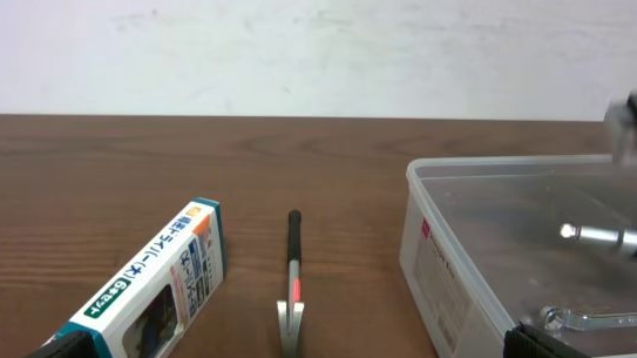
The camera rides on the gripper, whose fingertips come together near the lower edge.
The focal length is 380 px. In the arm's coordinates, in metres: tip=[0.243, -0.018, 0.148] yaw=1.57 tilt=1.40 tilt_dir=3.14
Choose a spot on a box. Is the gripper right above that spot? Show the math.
Box: pixel (139, 315)
Spot straight below the gripper: below the picture
Offset right in the picture ≈ -0.094 m
Offset up in the picture ≈ 0.083 m
Picture right, in the arm's axes = (cos(yaw), sin(yaw)) = (cos(1.57), sin(1.57)) = (0.001, 1.000)
Picture up, in the arm's axes = (-sin(yaw), cos(yaw)) = (-1.000, 0.001)
Move = offset right · picture right + offset up · picture up = -0.094 · (0.001, 1.000) + 0.083 · (-1.000, 0.001) = (-0.083, -0.094) m
Goal = tip + move = (0.243, -0.018) + (-0.083, -0.094) = (0.160, -0.112) m
Distance to move = √((-0.083)² + (-0.094)²) = 0.125 m
Lined up (within 0.02 m)? 0.125 ≥ 0.02, so no
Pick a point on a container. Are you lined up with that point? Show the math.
Container: pixel (493, 268)
Spot straight below the gripper: below the picture
Offset right in the picture ≈ 0.175 m
Offset up in the picture ≈ 0.198 m
Picture right, in the arm's axes = (cos(yaw), sin(yaw)) = (cos(1.57), sin(1.57)) = (0.001, 1.000)
Picture up, in the arm's axes = (-sin(yaw), cos(yaw)) = (-1.000, 0.001)
Move = offset right · picture right + offset up · picture up = 0.175 · (0.001, 1.000) + 0.198 · (-1.000, 0.001) = (-0.198, 0.175) m
Goal = tip + move = (0.243, -0.018) + (-0.198, 0.175) = (0.045, 0.157) m
Distance to move = √((-0.198)² + 0.175²) = 0.264 m
Lined up (within 0.02 m)? 0.264 ≥ 0.02, so no
